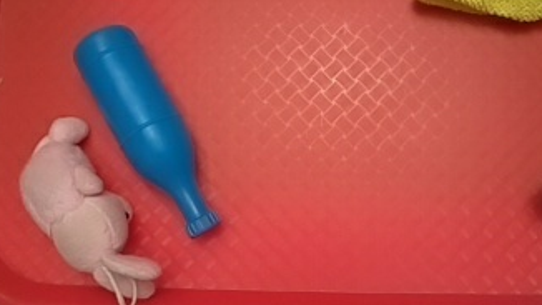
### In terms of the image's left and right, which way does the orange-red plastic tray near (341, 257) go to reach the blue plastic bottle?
left

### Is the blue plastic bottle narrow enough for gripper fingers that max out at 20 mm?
No

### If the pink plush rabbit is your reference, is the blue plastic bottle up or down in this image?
up

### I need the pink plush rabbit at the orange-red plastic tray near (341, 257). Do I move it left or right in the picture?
right

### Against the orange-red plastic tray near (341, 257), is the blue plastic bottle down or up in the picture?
up

